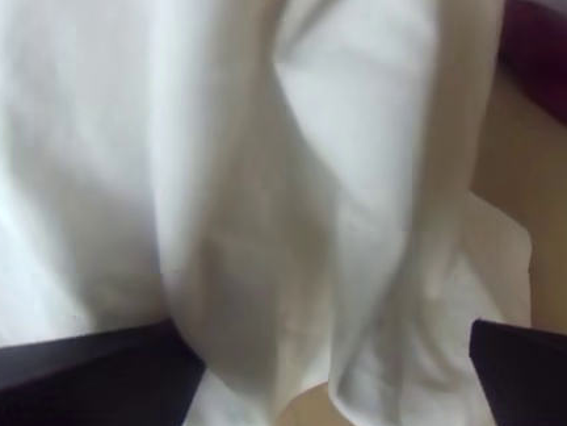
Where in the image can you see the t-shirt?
(42, 91)

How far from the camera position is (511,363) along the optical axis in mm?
83

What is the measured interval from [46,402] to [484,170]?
0.30m

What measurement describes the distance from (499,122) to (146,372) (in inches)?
12.94

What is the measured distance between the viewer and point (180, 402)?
3.73 inches

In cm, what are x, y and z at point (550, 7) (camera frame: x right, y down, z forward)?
(24.1, -19.4, 33.5)

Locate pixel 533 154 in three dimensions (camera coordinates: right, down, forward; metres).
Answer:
(0.189, -0.045, 0.305)

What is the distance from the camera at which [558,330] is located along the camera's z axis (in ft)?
0.72

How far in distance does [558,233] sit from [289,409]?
0.21m

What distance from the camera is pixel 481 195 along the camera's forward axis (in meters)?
0.28

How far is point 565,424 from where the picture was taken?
2.45 inches

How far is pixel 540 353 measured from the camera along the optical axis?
72 mm

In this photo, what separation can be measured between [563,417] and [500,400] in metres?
0.03

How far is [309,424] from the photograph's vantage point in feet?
0.63

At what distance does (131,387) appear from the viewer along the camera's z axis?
0.07m
